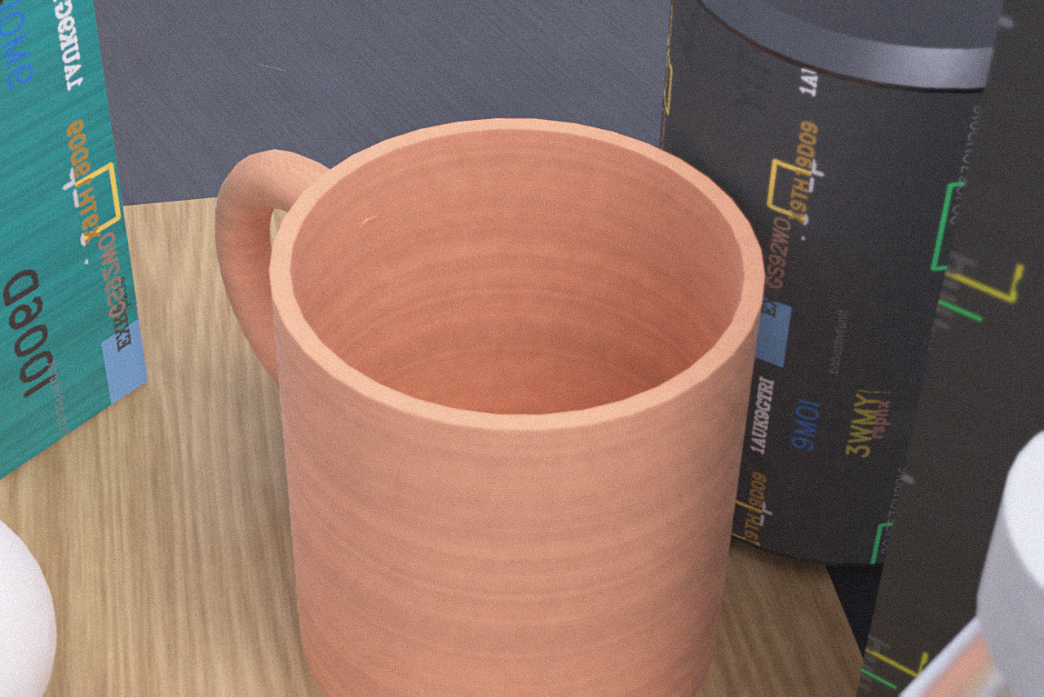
(1) Where along the depth axis is the mug at (502, 325), counting from the camera in mm? Reply in plain English.
Solution: Somewhere near 344 millimeters.
(2) How far is it from the spot at pixel (663, 264) over to the spot at pixel (297, 113) in mm? Reply in plain English.
Solution: Around 162 millimeters, point to point.
(3) Which object lies further away from the lens, the spot at pixel (297, 113) or the spot at pixel (983, 614)? Reply in plain English.
Solution: I think the spot at pixel (297, 113).
